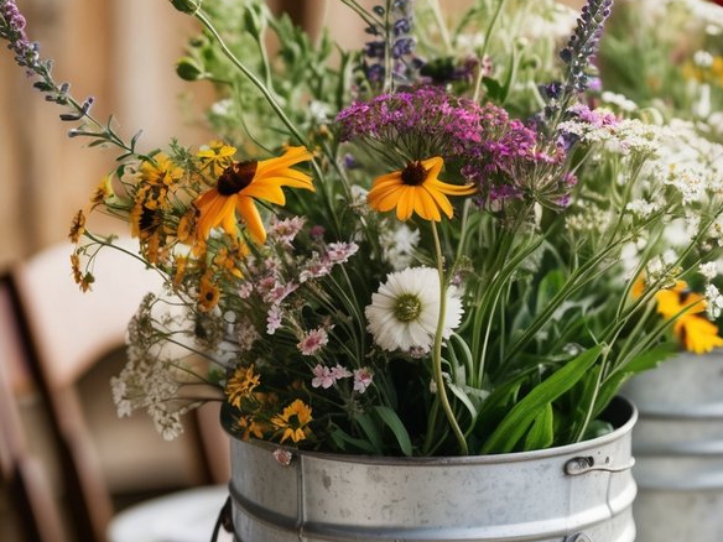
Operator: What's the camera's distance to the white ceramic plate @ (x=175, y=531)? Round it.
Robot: 177 cm
